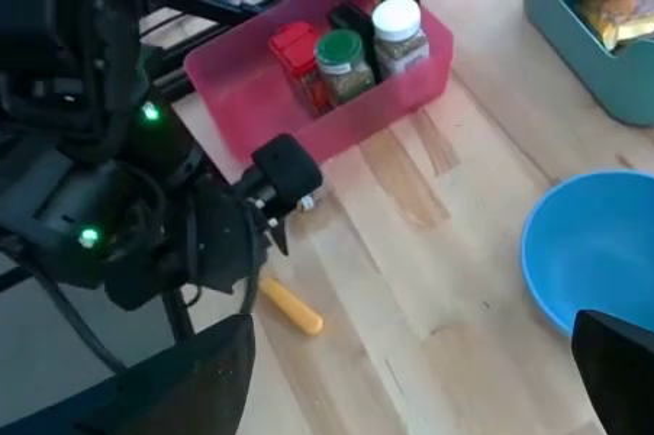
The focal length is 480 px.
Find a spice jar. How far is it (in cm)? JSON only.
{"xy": [340, 50], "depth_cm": 43.4}
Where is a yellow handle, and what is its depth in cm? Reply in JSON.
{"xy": [297, 311], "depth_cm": 44.2}
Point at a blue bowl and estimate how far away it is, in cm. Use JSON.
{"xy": [630, 255], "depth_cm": 40.6}
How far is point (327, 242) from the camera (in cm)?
47.6
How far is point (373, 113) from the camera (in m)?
0.493
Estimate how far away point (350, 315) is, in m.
0.441
